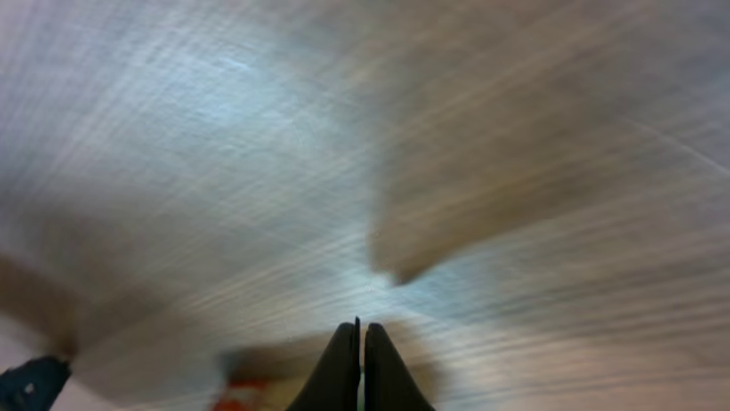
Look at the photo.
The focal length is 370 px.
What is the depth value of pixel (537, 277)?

87mm.

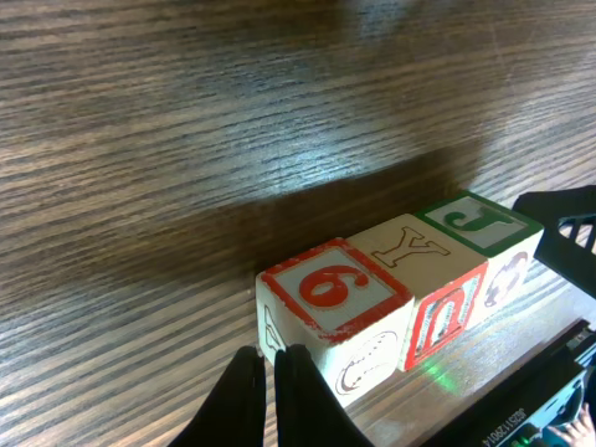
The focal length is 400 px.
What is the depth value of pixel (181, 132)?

79mm.

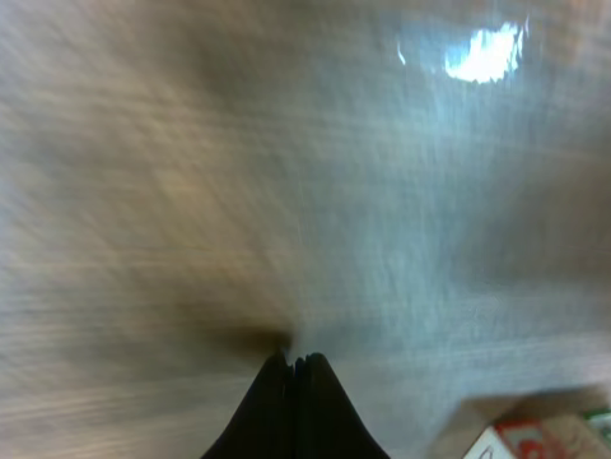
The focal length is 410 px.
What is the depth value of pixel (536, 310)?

130mm.

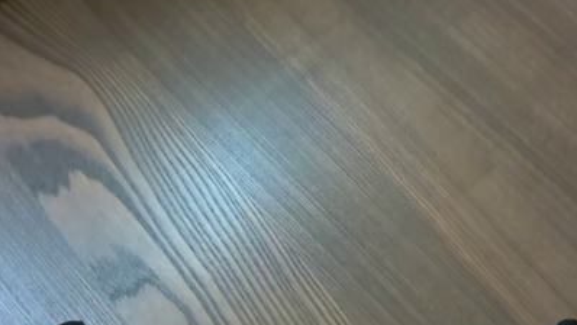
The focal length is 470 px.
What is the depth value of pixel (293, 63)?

516mm.

